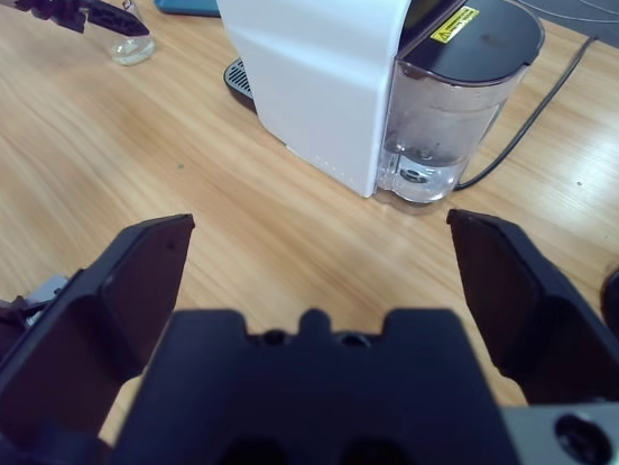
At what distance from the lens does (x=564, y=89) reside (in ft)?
1.355

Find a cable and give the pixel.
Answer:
(534, 117)

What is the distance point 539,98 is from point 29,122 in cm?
68.5

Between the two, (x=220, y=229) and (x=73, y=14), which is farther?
(x=73, y=14)

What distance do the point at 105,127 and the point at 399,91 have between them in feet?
1.313

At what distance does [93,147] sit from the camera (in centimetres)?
43.6

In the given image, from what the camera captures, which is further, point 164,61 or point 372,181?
point 164,61

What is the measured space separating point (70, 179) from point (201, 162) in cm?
16.3

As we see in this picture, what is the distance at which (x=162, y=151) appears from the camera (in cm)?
42.3

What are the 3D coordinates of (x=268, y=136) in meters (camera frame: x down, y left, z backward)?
(-0.120, 0.051, -0.419)

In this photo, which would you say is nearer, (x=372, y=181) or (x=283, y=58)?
(x=283, y=58)

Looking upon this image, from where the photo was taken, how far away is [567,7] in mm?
1636

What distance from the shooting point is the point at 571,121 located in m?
0.389

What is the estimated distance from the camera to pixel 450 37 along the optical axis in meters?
0.221

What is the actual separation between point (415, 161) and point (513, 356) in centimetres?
22.9

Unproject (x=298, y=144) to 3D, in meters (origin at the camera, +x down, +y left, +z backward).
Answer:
(-0.101, 0.012, -0.382)

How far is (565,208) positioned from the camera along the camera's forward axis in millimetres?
338

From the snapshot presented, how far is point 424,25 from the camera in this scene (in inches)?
8.99
